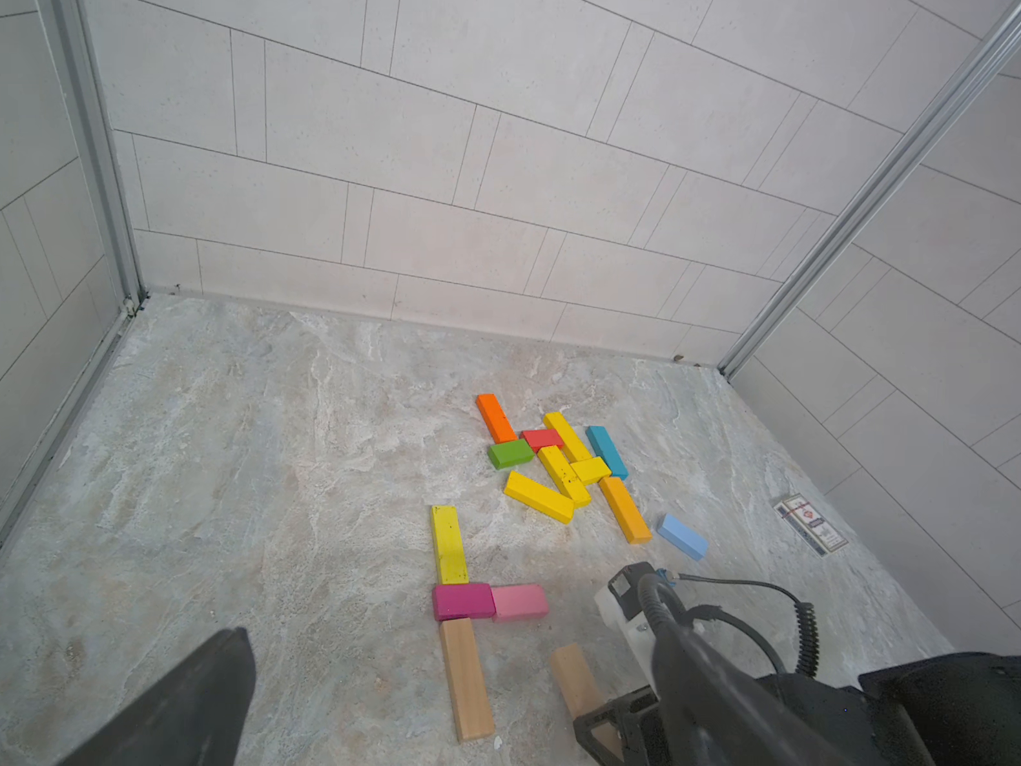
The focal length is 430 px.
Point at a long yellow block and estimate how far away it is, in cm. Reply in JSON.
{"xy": [447, 545], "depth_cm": 46.2}
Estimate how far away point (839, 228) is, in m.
0.780
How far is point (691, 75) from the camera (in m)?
0.589
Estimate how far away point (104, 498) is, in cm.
40.7
